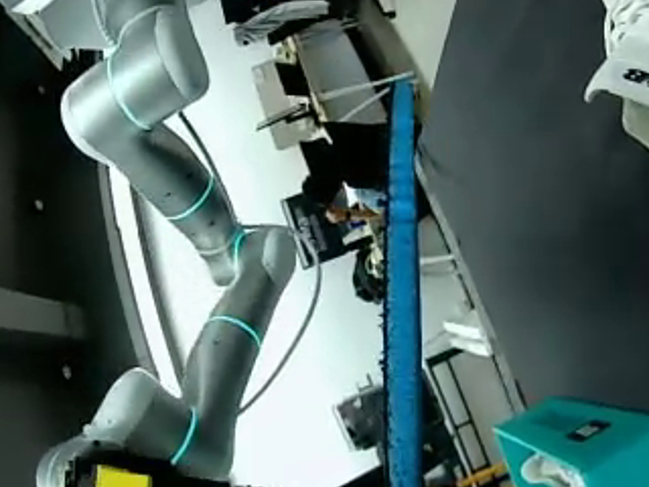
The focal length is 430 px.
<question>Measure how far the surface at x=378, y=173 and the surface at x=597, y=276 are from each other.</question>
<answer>71.0 in</answer>
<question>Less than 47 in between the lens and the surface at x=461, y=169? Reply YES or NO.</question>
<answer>YES</answer>
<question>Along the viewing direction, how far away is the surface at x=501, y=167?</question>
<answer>25.4 in</answer>
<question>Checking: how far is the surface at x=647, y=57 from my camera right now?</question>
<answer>6.8 in</answer>
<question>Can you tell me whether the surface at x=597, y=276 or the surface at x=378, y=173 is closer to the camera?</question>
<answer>the surface at x=597, y=276</answer>
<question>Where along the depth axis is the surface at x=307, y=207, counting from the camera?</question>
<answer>137.1 in</answer>
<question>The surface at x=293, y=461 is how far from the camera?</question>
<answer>119.5 in</answer>
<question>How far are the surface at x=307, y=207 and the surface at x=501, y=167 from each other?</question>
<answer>113.1 in</answer>
